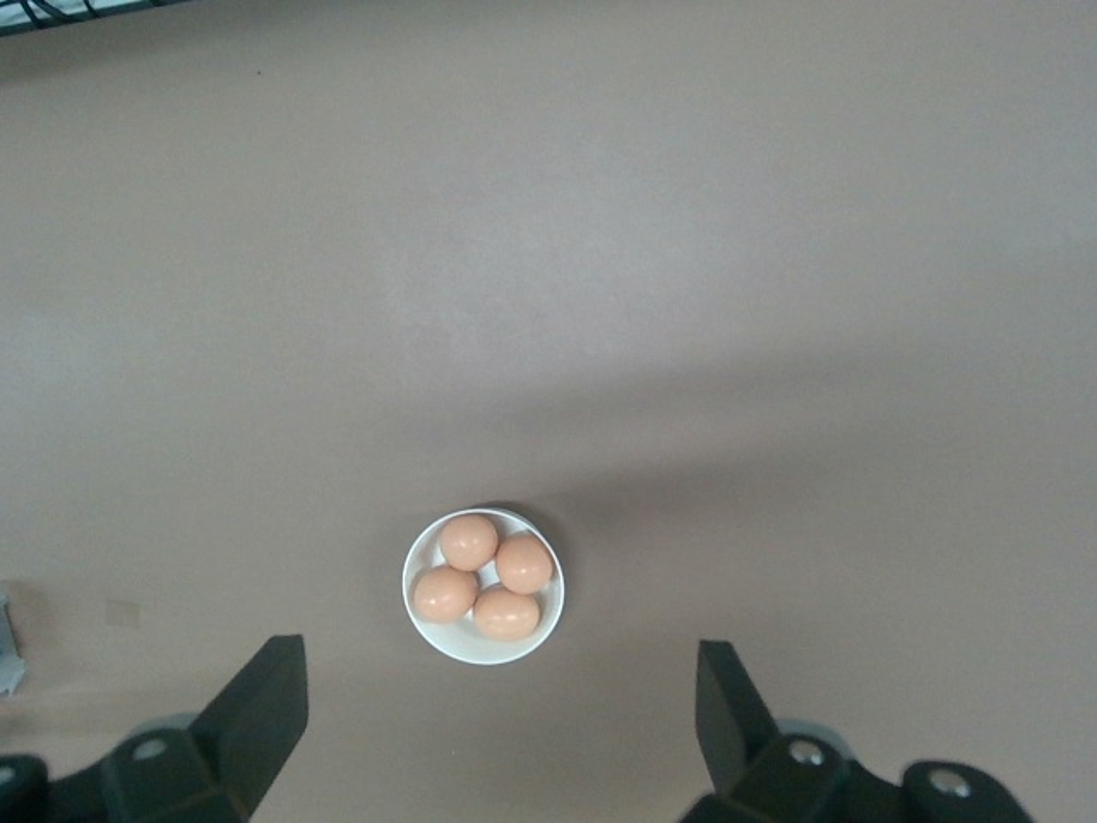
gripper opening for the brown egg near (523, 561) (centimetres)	3.8
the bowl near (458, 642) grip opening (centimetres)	11.8
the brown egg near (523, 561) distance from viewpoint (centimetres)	47.2
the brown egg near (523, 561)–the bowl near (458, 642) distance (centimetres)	8.8
